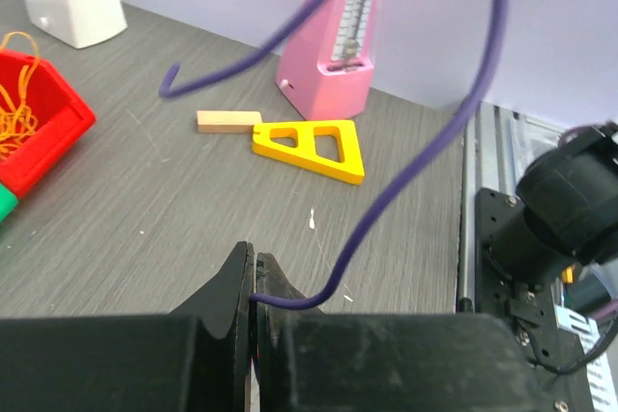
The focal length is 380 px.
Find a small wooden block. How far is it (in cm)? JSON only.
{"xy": [217, 121], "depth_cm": 44.2}
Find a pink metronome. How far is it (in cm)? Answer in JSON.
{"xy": [324, 72], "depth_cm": 44.3}
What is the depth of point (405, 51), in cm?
57.1
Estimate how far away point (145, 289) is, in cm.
31.5
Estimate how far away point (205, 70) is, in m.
0.53
